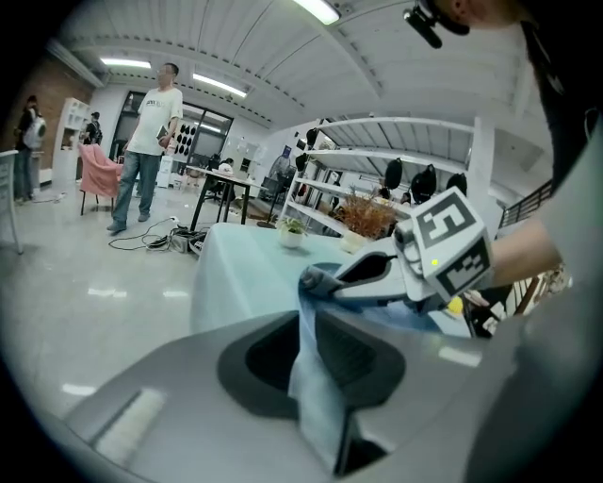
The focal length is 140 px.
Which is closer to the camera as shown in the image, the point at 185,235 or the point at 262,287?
the point at 262,287

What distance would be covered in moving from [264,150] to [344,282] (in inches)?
198.98

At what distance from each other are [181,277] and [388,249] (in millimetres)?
1255

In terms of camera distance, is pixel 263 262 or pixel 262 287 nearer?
pixel 262 287

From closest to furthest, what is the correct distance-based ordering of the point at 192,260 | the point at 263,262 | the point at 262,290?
the point at 262,290 < the point at 263,262 < the point at 192,260

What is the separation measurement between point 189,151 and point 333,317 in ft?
17.39

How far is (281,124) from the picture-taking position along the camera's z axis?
378.5cm

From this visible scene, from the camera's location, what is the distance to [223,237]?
27.7cm

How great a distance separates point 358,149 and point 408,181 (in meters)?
1.04

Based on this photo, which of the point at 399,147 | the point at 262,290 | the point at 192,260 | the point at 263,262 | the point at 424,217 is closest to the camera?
the point at 424,217

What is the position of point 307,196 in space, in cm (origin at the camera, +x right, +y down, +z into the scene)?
(12.1, -197.6, 632.3)

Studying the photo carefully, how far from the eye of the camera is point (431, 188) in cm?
80.3

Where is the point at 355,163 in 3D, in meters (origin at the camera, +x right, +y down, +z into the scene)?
(0.640, -0.966, 1.620)

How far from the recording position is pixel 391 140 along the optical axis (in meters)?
1.39

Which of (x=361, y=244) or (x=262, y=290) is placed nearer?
(x=262, y=290)

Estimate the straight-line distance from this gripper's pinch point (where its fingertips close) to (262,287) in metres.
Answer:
0.10

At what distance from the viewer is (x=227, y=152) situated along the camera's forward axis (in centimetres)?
345.1

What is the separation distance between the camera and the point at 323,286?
0.597ft

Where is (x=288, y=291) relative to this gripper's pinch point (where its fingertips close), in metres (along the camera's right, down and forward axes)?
(-0.031, 0.022, 0.089)

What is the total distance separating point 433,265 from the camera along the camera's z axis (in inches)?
3.52

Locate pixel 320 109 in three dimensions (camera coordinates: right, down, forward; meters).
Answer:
(0.350, -2.886, 2.496)

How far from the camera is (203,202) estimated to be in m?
2.85

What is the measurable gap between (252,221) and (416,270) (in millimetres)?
2892

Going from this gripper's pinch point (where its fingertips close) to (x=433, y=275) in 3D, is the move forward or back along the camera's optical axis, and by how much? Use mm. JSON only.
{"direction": "back", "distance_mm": 23}

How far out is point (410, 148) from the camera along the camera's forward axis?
135.4cm

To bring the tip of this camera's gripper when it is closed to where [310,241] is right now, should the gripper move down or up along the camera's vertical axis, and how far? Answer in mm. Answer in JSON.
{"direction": "up", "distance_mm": 47}

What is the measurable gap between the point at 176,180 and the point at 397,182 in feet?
15.78
